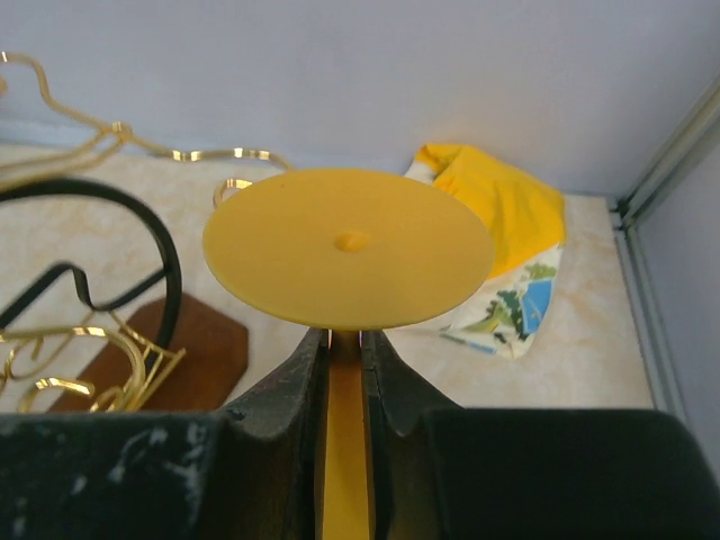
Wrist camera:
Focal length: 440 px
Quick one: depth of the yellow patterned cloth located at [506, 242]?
Approx. 45.1 cm.
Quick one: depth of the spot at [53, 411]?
Approx. 40.7 cm.
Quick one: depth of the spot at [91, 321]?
Approx. 46.6 cm.
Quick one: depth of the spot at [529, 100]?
Approx. 49.4 cm.
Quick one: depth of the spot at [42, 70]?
Approx. 52.8 cm.
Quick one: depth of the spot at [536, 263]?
Approx. 45.7 cm.
